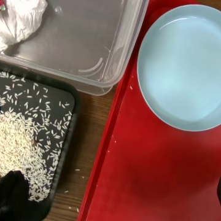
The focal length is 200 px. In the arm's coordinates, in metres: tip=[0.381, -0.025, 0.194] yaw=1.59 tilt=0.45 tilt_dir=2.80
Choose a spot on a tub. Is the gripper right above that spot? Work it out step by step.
Tub: at (86, 37)
Spot straight below the gripper: (99, 127)
Error right in the image ≈ -0.021 m
Error up in the image ≈ 0.129 m
Image right, in the arm's axes = (cos(yaw), sin(yaw)) = (cos(1.59), sin(1.59)) = (-0.019, 1.000)
Image up, in the arm's axes = (-sin(yaw), cos(yaw)) = (-1.000, -0.019)
Move = error right × image right + error up × image up = -0.021 × (-0.019, 1.000) + 0.129 × (-1.000, -0.019) = (-0.129, -0.023) m
Goal = tip + move = (0.381, -0.025) + (-0.129, -0.023) = (0.252, -0.048) m
Distance to move = √((-0.129)² + (-0.023)²) = 0.131 m
Lined up (within 0.02 m)? 0.131 ≥ 0.02, so no
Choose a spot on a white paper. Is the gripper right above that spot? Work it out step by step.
White paper: at (19, 19)
Spot straight below the gripper: (99, 127)
Error right in the image ≈ -0.103 m
Error up in the image ≈ 0.140 m
Image right, in the arm's axes = (cos(yaw), sin(yaw)) = (cos(1.59), sin(1.59)) = (-0.019, 1.000)
Image up, in the arm's axes = (-sin(yaw), cos(yaw)) = (-1.000, -0.019)
Move = error right × image right + error up × image up = -0.103 × (-0.019, 1.000) + 0.140 × (-1.000, -0.019) = (-0.138, -0.106) m
Goal = tip + move = (0.381, -0.025) + (-0.138, -0.106) = (0.243, -0.131) m
Distance to move = √((-0.138)² + (-0.106)²) = 0.174 m
Lined up (within 0.02 m)? 0.174 ≥ 0.02, so no
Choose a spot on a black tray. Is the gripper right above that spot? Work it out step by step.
Black tray: at (19, 74)
Spot straight below the gripper: (99, 127)
Error right in the image ≈ -0.109 m
Error up in the image ≈ 0.074 m
Image right, in the arm's axes = (cos(yaw), sin(yaw)) = (cos(1.59), sin(1.59)) = (-0.019, 1.000)
Image up, in the arm's axes = (-sin(yaw), cos(yaw)) = (-1.000, -0.019)
Move = error right × image right + error up × image up = -0.109 × (-0.019, 1.000) + 0.074 × (-1.000, -0.019) = (-0.072, -0.110) m
Goal = tip + move = (0.381, -0.025) + (-0.072, -0.110) = (0.309, -0.135) m
Distance to move = √((-0.072)² + (-0.110)²) = 0.131 m
Lined up (within 0.02 m)? 0.131 ≥ 0.02, so no
